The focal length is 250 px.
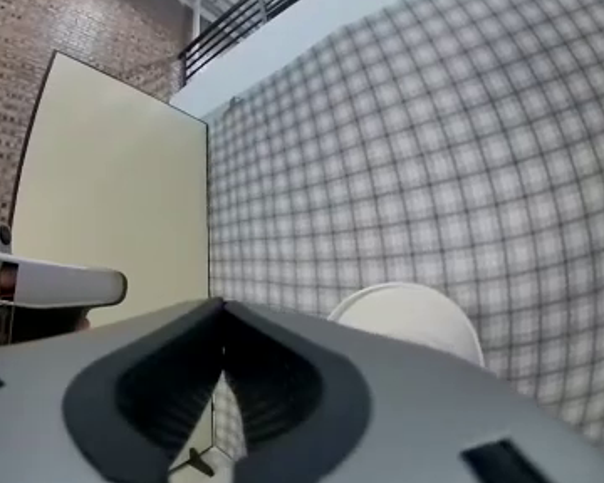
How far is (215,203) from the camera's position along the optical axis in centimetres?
117.6

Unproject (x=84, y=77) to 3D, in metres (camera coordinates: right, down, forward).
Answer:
(-0.807, -0.608, 0.592)

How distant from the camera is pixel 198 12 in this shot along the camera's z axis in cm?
299.9

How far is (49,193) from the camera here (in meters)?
0.54

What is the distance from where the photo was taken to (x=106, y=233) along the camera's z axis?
2.406 ft

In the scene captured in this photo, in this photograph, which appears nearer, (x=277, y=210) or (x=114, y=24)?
(x=277, y=210)

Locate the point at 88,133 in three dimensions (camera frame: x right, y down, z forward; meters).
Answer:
(-0.761, -0.367, 0.639)

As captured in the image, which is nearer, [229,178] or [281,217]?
[281,217]

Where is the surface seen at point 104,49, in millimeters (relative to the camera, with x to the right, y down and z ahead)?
(-2166, -2177, 1755)

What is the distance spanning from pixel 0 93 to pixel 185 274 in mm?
2399

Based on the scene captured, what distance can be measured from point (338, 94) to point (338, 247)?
0.49 metres

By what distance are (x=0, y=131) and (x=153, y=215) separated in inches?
76.26

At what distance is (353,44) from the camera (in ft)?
2.36

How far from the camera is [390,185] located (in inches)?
27.66

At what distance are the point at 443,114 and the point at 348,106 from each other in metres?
0.29

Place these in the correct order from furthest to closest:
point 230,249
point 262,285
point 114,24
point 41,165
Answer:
point 114,24, point 230,249, point 262,285, point 41,165

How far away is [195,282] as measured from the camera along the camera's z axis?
1117 mm

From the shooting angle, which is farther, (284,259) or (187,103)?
(187,103)

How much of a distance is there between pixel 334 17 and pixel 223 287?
1888 millimetres

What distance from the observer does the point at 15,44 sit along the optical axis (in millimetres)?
882

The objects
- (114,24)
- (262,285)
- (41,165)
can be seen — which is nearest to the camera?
(41,165)

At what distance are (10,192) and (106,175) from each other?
161.0 cm

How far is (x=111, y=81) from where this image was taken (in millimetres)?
702
